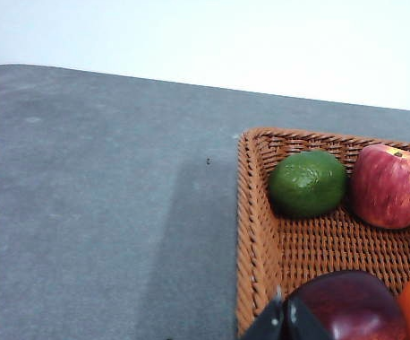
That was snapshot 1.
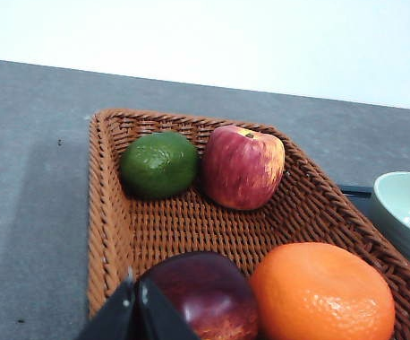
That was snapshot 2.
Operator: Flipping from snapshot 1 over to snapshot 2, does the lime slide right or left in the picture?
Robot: Left.
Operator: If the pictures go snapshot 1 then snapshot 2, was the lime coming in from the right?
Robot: Yes.
